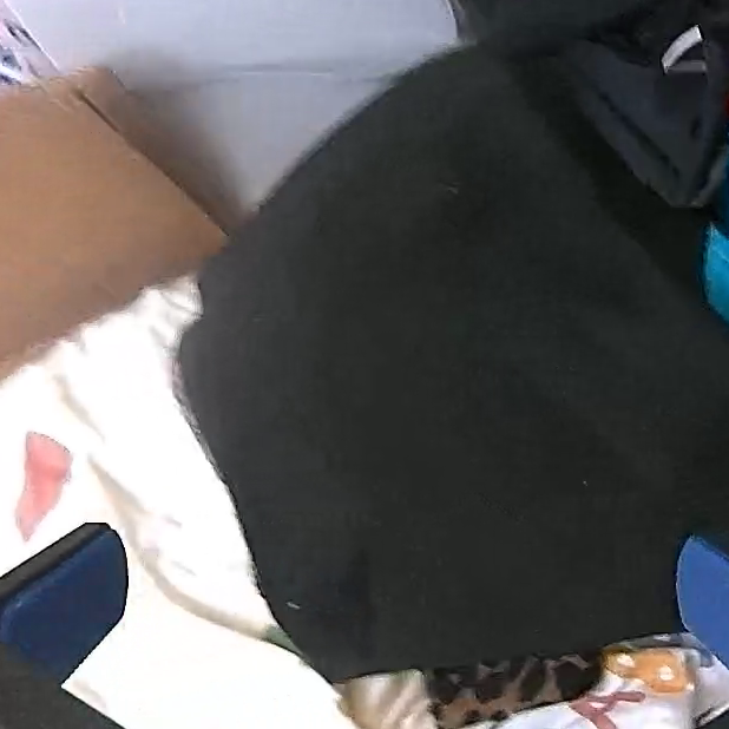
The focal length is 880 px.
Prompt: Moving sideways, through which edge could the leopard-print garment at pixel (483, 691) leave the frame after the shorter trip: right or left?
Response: right

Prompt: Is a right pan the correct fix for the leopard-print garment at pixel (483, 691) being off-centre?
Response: yes

